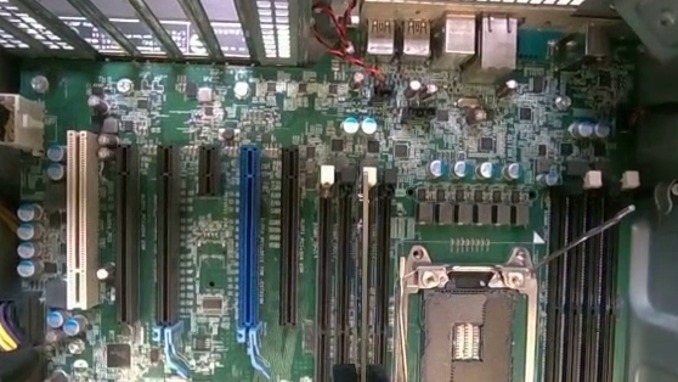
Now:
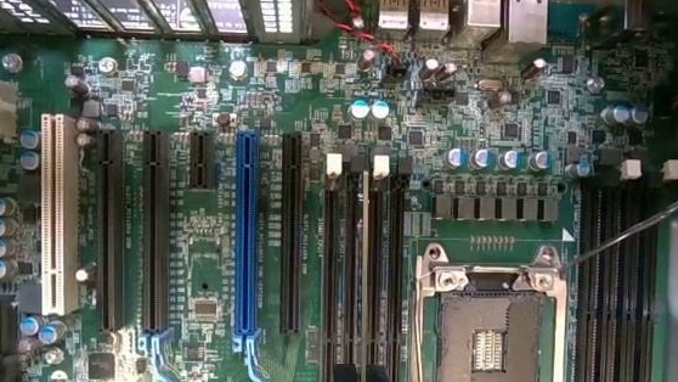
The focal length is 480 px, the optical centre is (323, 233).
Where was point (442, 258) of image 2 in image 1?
[425, 259]
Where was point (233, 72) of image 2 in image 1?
[237, 92]
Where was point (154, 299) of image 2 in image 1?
[167, 295]
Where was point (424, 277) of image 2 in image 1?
[409, 276]
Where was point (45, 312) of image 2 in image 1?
[70, 306]
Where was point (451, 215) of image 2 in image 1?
[433, 220]
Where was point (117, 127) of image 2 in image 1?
[133, 141]
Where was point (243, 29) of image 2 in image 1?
[246, 54]
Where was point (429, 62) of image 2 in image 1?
[413, 83]
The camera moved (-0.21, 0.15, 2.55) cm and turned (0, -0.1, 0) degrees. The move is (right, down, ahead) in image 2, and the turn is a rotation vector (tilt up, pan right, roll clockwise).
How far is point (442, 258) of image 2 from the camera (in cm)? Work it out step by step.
Same point in image 1: (425, 259)
Lens distortion: small
With the camera's turn undone = (425, 259) rotated by (0, 0.1, 0) degrees = (426, 259)
Disparity in x = 426 - 442 = -16 px
Pixels from centre = 426 - 323 = 103 px
Depth = (focal length × move right - pixels from centre × move ahead) / disparity = (480 × (-0.21) - 103 × 2.55) / (-16) = (-100.8 - 262.65) / (-16) = -363.45 / (-16) = 22.7 cm
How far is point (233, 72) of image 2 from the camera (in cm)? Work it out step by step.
Same point in image 1: (237, 92)
Lens distortion: small
With the camera's turn undone = (237, 92) rotated by (0, 0.1, 0) degrees = (238, 92)
Disparity in y = 92 - 72 = 20 px
Pixels from centre = 92 - 233 = -141 px
Depth = (focal length × move down - pixels from centre × move ahead) / disparity = (480 × 0.15 - (-141) × 2.55) / 20 = (72 - (-359.55)) / 20 = 431.55 / 20 = 21.6 cm
